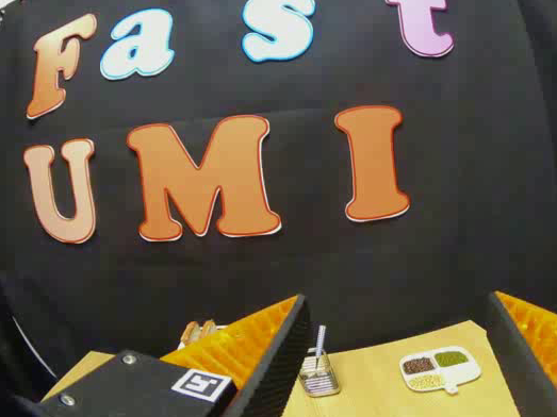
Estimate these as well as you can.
- How far away does point (336, 186) sit from the point where this was shot in centimeters? Answer in JSON.
- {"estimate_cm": 76.9}
- Tell me the distance from the viewpoint to point (378, 71). (in centimeters) Answer in JSON.
- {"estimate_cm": 76.3}
- What's the camera-distance offset of point (500, 74) beyond point (372, 396) in centimeters? Answer in JSON.
- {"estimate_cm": 16.1}
- What's the distance to point (535, 38) from the camera position in centimeters? Answer in JSON.
- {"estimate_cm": 72.5}
- So how far is point (372, 396) from point (500, 74) in centimeters? Answer in JSON.
- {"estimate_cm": 97.7}
- Say how far point (336, 186) is from point (378, 71). (in centimeters) Answer in JSON.
- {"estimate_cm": 34.2}
- Say the depth of point (317, 77). (in centimeters) Answer in JSON.
- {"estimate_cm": 77.0}
- how far away is point (385, 257) from the camera in this shot
(in centimeters) Answer in JSON.
- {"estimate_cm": 77.4}
